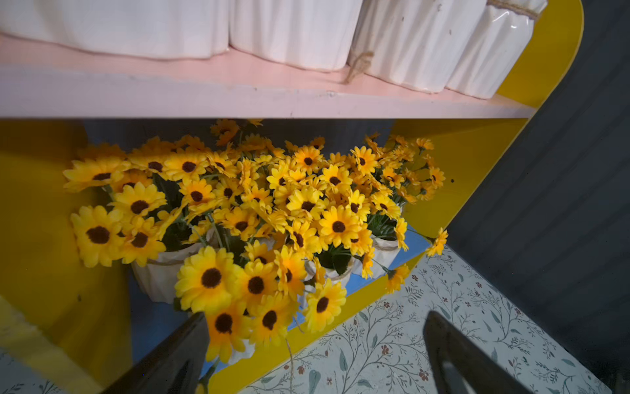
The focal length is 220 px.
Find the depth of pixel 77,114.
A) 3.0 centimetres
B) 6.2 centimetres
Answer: B) 6.2 centimetres
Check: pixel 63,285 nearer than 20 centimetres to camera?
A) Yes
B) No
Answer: A) Yes
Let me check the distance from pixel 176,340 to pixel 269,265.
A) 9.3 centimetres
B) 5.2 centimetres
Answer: A) 9.3 centimetres
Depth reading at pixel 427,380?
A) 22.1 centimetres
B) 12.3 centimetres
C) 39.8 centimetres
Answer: C) 39.8 centimetres
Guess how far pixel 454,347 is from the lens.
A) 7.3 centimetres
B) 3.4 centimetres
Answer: A) 7.3 centimetres
